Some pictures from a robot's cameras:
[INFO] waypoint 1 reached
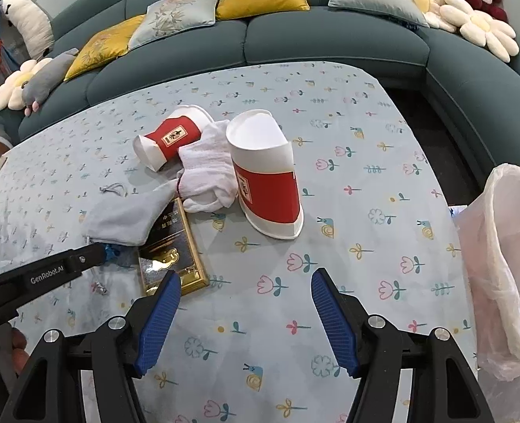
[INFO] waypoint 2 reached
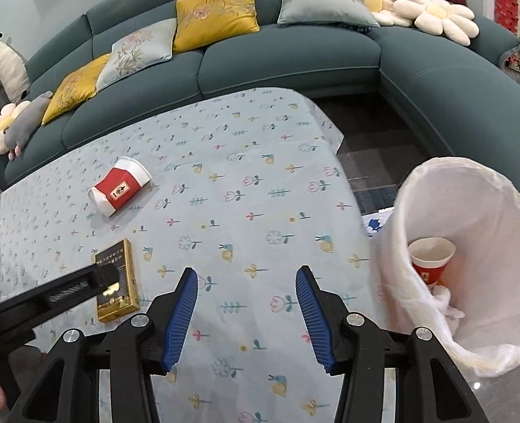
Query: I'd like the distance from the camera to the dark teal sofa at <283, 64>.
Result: 72.8 centimeters
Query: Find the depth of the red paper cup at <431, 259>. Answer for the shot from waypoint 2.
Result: 31.0 centimeters
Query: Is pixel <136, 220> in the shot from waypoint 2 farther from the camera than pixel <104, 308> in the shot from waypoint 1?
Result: Yep
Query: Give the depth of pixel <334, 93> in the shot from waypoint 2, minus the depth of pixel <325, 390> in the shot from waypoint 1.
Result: 73.4 centimeters
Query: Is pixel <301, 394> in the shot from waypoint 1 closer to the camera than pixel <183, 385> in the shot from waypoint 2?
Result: Yep
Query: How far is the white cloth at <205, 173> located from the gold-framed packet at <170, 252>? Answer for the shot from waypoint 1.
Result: 8.2 centimeters
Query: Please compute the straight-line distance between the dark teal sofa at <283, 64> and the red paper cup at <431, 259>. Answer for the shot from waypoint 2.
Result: 73.9 centimeters
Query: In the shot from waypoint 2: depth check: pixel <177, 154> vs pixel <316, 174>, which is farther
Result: Pixel <177, 154>
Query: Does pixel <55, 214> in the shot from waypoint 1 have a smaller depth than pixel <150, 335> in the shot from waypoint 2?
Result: Nope
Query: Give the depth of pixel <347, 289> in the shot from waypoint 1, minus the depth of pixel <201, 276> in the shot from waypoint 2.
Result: -5.7 centimeters
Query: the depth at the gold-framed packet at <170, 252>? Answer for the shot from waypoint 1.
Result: 19.5 centimeters
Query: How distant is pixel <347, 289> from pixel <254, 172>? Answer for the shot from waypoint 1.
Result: 11.2 centimeters
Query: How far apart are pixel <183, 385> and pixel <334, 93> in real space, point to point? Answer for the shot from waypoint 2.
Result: 100.8 centimeters
